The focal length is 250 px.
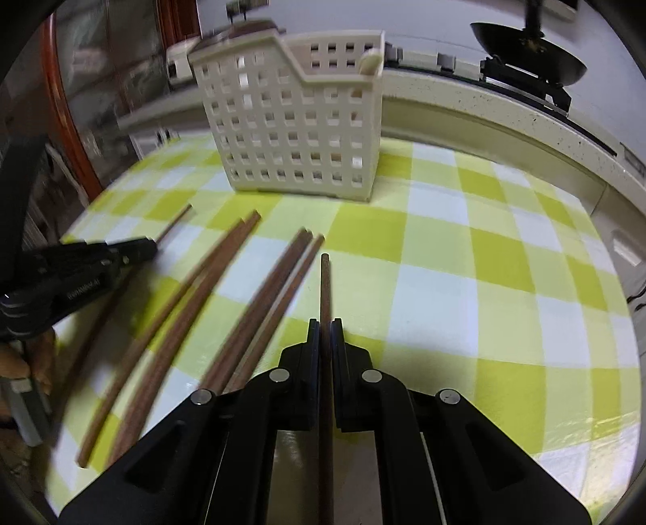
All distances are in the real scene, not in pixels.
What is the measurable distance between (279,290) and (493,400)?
0.479ft

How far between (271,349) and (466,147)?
361 mm

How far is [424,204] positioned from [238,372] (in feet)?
0.643

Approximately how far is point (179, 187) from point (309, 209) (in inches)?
7.41

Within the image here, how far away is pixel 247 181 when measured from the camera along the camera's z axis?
22.3cm

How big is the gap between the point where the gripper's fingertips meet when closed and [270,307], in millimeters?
41

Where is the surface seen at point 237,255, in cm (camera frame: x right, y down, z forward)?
(-6.6, -0.9, 18.0)

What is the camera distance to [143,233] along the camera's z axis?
0.215 metres

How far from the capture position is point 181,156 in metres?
0.349

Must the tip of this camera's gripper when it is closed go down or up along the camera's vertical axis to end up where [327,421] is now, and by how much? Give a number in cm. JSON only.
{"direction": "down", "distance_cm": 3.8}

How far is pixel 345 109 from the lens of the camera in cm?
14.7

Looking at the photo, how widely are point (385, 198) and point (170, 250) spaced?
19.9 centimetres

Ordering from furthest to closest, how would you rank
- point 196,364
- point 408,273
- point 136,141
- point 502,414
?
point 136,141 → point 408,273 → point 196,364 → point 502,414

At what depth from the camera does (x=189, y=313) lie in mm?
146

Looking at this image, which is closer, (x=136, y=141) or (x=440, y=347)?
(x=440, y=347)

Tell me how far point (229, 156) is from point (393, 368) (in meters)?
0.218

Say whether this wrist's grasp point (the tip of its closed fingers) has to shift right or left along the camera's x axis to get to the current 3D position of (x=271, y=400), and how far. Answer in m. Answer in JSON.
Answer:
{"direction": "left", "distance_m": 0.018}

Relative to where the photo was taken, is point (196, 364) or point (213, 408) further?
point (196, 364)

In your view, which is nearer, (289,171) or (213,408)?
(213,408)

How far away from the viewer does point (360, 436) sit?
0.325 feet

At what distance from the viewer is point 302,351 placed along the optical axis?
0.314 feet

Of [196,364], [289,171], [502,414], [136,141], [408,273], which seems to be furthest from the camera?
[136,141]

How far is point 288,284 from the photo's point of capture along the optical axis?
0.520 feet

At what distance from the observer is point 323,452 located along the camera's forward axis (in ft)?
0.311

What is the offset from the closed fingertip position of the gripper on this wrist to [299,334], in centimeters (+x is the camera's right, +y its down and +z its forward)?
(-1.5, 0.2, 0.8)

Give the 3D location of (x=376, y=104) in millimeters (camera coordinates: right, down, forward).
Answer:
(36, -114, 145)

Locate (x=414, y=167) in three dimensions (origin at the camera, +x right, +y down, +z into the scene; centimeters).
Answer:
(10.0, -11.1, 25.0)
